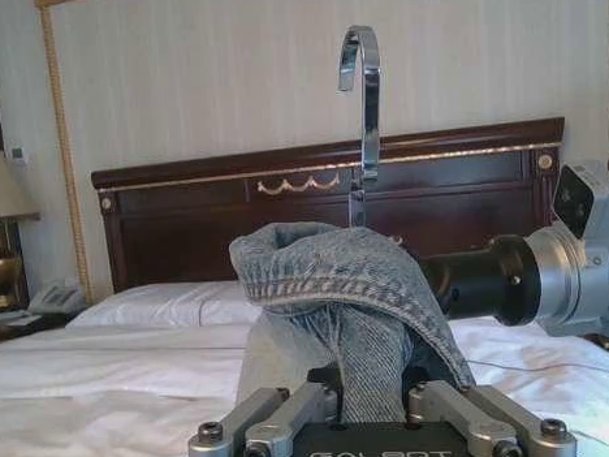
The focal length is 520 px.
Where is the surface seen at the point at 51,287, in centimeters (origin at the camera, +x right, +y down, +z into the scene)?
(-117.5, 27.5, 243.2)

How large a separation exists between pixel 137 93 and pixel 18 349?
127.7 centimetres

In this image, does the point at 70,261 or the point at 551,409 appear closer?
the point at 551,409

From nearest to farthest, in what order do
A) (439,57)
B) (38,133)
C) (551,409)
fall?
(551,409) < (439,57) < (38,133)

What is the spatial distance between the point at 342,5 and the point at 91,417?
166.6 cm

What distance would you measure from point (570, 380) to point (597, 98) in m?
1.227

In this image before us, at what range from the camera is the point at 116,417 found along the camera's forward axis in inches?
39.02

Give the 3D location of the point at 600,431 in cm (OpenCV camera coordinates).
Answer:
(47.2, 32.4, 76.9)

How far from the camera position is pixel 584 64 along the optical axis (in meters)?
1.734

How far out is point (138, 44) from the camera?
7.556 ft

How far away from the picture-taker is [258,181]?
2107 millimetres

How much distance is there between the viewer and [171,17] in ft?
7.344

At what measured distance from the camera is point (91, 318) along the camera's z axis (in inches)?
75.04

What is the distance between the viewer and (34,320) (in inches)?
84.45

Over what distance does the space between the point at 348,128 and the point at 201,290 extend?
859 mm

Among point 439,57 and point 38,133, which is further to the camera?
point 38,133

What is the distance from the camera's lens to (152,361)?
47.90 inches
